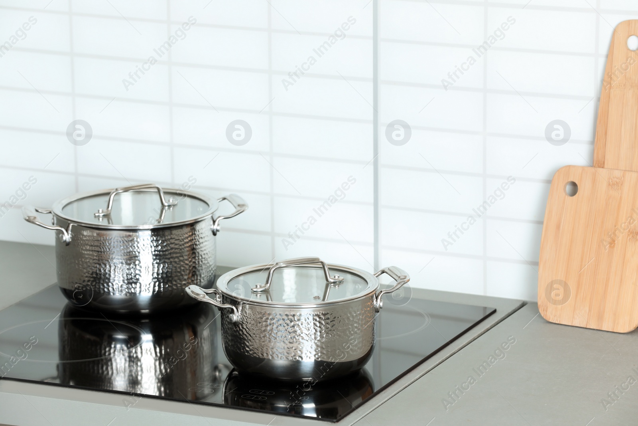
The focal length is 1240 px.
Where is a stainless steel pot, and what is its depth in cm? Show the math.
Position in the image: (299, 317)
Endpoints: (188, 294), (408, 280)
Size in the image = √((408 - 188)² + (294 - 280)²) = 220 px
Real size ≈ 27.9 cm
Depth = focal length × real size / size in the image = 1240 × 27.9 / 220 = 157.3 cm
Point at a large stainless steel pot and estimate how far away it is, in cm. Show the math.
Position in the image: (134, 246)
Endpoints: (56, 254), (247, 206)
Size in the image = √((247 - 56)² + (254 - 206)²) = 197 px
Real size ≈ 28.4 cm
Depth = focal length × real size / size in the image = 1240 × 28.4 / 197 = 178.8 cm
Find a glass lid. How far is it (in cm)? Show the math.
Position in the image: (134, 207)
Endpoints: (53, 209), (216, 205)
Size in the image = √((216 - 53)² + (209 - 205)²) = 163 px
Real size ≈ 24.8 cm
Depth = focal length × real size / size in the image = 1240 × 24.8 / 163 = 188.7 cm
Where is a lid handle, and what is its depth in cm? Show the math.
Position in the image: (295, 263)
Endpoints: (251, 288), (343, 278)
Size in the image = √((343 - 251)² + (288 - 278)²) = 93 px
Real size ≈ 12.0 cm
Depth = focal length × real size / size in the image = 1240 × 12.0 / 93 = 160.0 cm
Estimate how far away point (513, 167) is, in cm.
185.7
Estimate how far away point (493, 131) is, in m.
1.86
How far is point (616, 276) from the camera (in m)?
1.74
